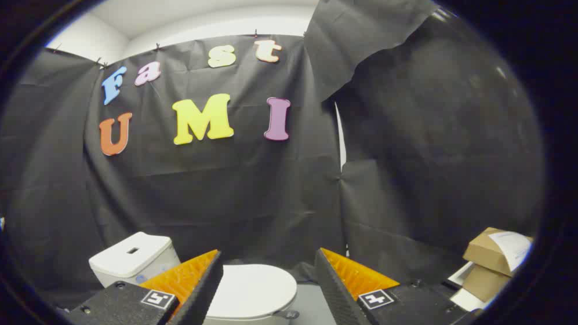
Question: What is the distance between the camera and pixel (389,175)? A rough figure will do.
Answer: 71 centimeters.

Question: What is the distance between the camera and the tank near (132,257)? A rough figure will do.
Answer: 37 centimeters.

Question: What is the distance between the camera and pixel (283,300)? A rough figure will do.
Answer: 42 centimeters.

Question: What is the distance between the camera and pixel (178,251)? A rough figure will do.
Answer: 103 centimeters.

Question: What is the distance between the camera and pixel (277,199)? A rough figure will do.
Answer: 119 centimeters.

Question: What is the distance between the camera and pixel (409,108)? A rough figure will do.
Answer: 55 centimeters.

